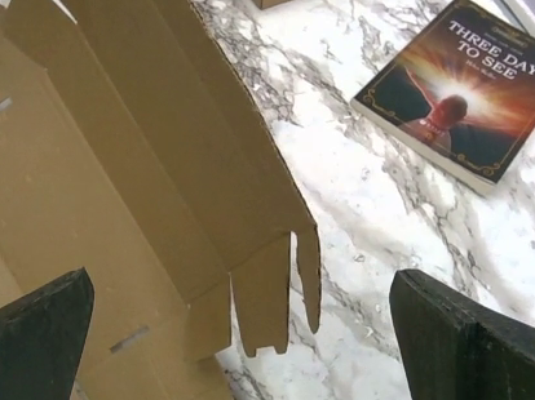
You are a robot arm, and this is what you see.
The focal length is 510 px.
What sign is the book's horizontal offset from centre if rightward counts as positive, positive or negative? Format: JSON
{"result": "positive"}

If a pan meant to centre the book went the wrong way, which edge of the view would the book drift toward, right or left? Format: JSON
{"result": "right"}

